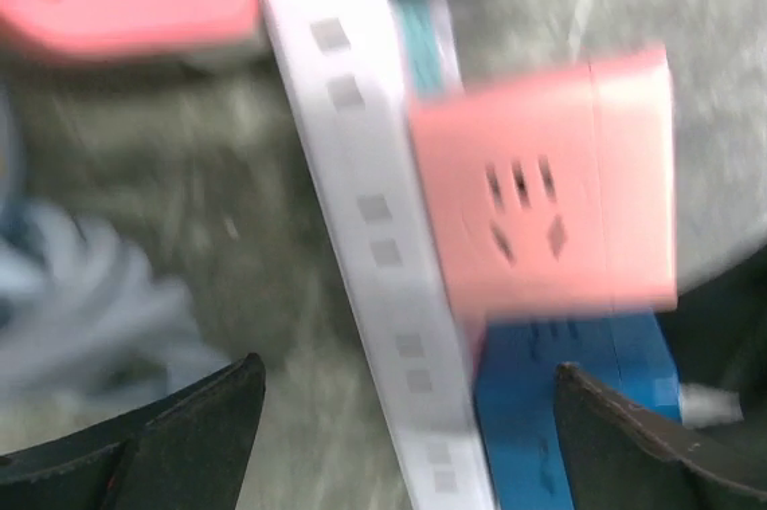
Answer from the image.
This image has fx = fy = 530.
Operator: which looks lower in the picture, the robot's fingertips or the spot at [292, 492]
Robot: the spot at [292, 492]
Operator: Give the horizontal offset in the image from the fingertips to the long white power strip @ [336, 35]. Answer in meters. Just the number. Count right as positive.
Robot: -0.015
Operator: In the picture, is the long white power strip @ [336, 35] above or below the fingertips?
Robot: above
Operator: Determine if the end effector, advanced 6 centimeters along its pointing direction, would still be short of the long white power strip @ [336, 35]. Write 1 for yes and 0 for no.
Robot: 0
